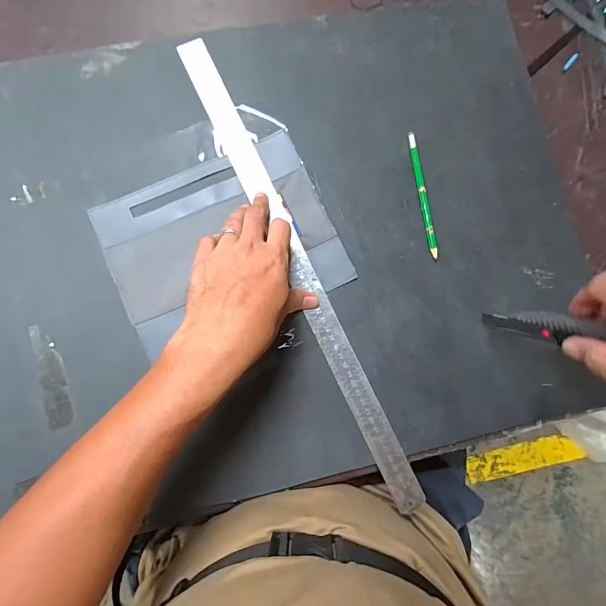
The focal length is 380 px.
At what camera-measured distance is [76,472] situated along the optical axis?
242 mm

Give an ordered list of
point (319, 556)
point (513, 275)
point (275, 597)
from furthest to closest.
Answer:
point (513, 275), point (319, 556), point (275, 597)

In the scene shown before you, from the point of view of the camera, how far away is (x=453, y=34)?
0.43m

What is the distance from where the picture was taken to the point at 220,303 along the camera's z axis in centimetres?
28.1

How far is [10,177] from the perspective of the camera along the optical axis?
38.0 centimetres

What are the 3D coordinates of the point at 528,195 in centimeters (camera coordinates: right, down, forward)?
(24.5, -11.7, 41.0)

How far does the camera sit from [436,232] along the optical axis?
15.49 inches

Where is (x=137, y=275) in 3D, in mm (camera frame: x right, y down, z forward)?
(-161, -27, 367)

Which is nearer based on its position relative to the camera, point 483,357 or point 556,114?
point 483,357

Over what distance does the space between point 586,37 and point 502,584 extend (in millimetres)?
1347

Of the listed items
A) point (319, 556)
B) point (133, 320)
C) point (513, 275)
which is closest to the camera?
point (319, 556)

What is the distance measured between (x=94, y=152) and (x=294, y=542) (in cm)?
41.2

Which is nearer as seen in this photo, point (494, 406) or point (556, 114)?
point (494, 406)

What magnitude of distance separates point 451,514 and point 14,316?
512 millimetres

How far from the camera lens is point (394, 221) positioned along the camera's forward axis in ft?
1.30

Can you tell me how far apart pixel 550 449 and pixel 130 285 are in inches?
51.01

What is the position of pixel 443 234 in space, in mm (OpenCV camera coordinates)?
(147, -72, 396)

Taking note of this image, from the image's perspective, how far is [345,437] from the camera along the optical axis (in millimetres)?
367

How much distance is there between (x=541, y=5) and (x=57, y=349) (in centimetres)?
65.6

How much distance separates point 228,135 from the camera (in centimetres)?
39.5

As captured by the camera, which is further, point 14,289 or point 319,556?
point 14,289

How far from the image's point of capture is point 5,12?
0.41m

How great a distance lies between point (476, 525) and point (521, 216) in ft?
3.65
